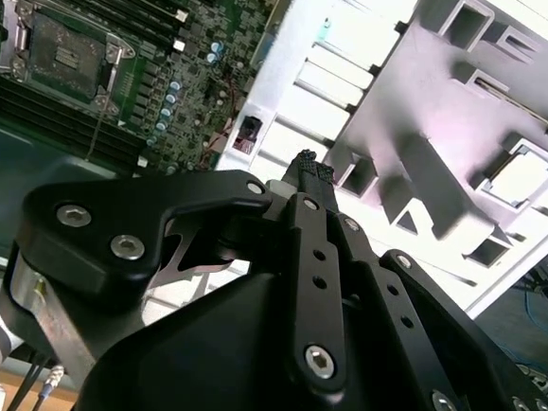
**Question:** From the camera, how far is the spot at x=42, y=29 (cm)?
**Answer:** 30.5 centimetres

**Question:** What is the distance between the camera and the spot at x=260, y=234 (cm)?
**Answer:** 11.0 centimetres

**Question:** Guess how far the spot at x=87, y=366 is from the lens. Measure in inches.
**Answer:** 2.5 inches

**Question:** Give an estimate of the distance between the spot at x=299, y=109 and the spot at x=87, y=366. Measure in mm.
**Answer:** 318 millimetres

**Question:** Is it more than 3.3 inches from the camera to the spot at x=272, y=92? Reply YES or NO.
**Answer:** YES

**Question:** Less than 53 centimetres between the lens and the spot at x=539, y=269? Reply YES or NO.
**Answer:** NO

